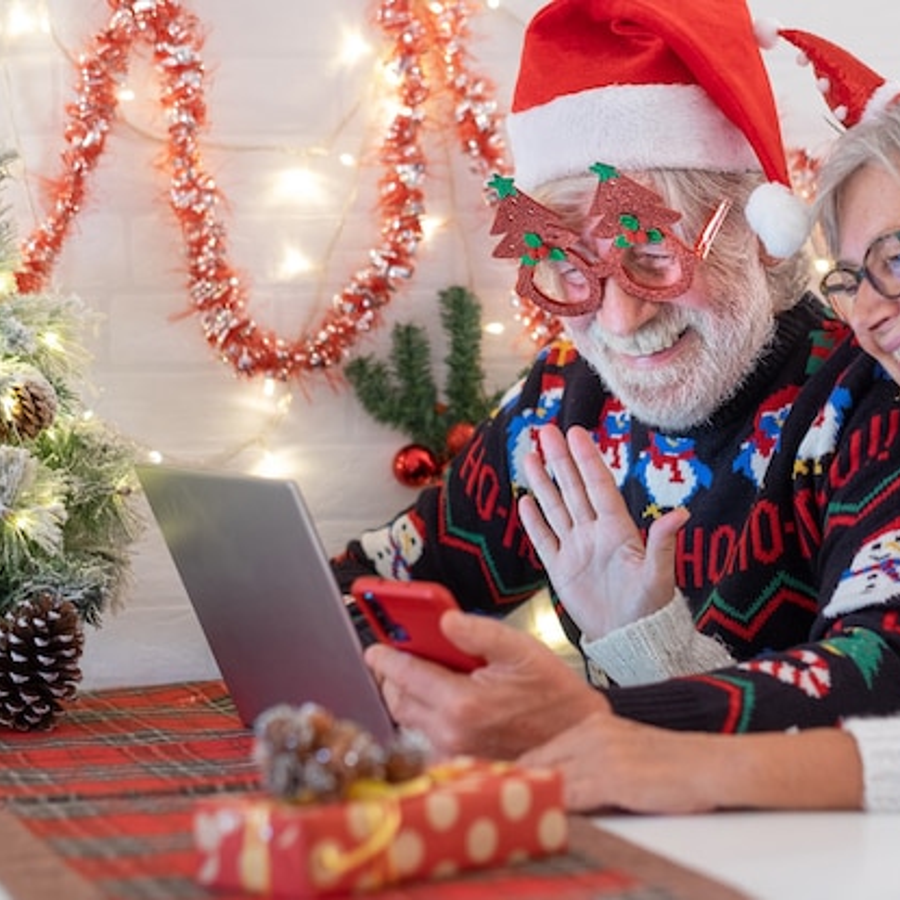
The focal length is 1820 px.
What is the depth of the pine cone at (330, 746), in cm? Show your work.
Edges: (253, 752), (429, 752)
True size ≈ 10.6 cm
Size in the image = 429 - 253 = 176 px
Distance = focal length * true size / size in the image = 1820 * 10.6 / 176 = 109.6 cm
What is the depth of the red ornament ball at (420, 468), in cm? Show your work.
Edges: (391, 465), (443, 465)
True size ≈ 7.5 cm
Size in the image = 443 - 391 = 52 px
Distance = focal length * true size / size in the image = 1820 * 7.5 / 52 = 262.5 cm
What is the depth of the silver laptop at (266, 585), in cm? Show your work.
Edges: (140, 466), (391, 736)
True size ≈ 32.4 cm
Size in the image = sqrt((391 - 140)^2 + (736 - 466)^2) = 369 px
Distance = focal length * true size / size in the image = 1820 * 32.4 / 369 = 159.8 cm
